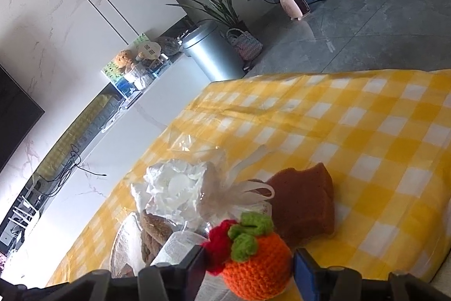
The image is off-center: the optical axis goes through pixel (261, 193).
Relative to the camera, what is the 3D location of the red tuft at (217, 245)? Give three values in mm along the axes x right, y down, z forward.
=> [-15, 26, 129]
